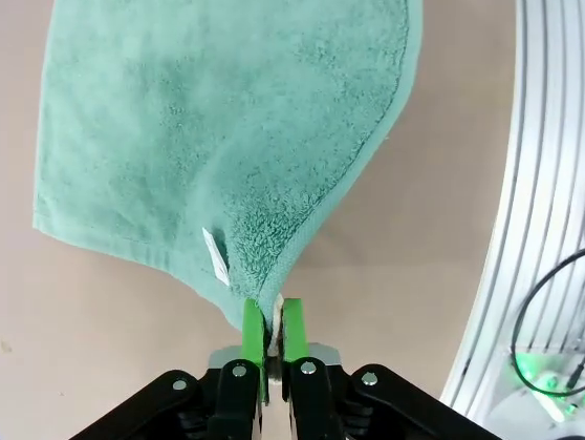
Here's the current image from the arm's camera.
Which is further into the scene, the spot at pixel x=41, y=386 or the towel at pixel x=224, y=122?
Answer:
the spot at pixel x=41, y=386
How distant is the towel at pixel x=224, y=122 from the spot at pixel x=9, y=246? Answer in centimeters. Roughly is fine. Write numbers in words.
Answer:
twenty-eight centimetres
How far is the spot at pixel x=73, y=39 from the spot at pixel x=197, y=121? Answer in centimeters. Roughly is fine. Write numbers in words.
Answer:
fifteen centimetres
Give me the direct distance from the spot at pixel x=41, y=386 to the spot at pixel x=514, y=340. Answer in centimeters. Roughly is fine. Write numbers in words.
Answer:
sixty centimetres
